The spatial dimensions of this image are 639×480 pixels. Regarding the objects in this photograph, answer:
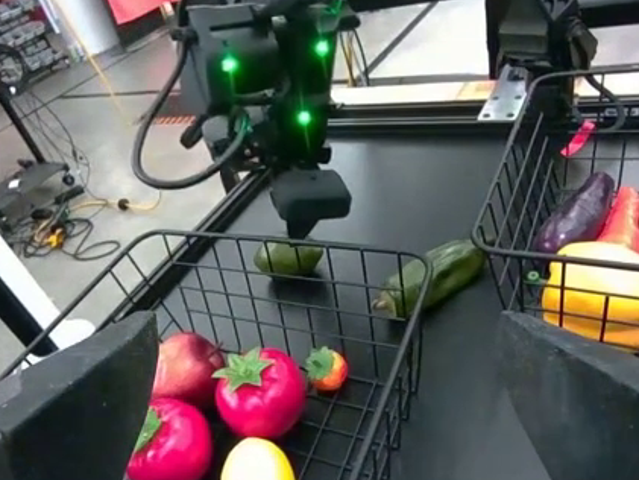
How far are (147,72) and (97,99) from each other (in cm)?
58.9

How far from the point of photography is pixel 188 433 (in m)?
0.354

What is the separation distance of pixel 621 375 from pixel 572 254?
1.118 ft

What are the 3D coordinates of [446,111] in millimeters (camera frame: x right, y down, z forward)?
(192, -195, 765)

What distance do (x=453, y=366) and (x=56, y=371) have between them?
1.256ft

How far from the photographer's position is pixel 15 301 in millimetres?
1611

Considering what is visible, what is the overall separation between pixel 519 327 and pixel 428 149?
627 millimetres

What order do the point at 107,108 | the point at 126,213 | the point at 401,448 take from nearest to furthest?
the point at 401,448 → the point at 126,213 → the point at 107,108

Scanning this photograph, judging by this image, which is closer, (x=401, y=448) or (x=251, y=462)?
(x=251, y=462)

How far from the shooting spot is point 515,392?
0.101 m

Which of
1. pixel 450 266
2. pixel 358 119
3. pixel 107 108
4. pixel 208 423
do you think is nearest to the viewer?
pixel 208 423

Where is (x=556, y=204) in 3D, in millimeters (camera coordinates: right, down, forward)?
(251, -38, 541)

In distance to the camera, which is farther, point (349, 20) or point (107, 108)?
point (107, 108)

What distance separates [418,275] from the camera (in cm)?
46.3

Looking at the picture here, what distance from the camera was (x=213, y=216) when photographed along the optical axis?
2.239 ft

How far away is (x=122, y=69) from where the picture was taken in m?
5.183

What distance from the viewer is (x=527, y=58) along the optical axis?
608 millimetres

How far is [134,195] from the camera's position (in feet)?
9.254

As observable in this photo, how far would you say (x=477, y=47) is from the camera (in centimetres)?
314.3

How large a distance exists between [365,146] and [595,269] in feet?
1.470

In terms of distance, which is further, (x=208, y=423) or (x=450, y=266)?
(x=450, y=266)

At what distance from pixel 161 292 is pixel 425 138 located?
1.402 ft

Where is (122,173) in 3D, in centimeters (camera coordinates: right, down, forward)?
(-127.9, -42.7, 309.9)
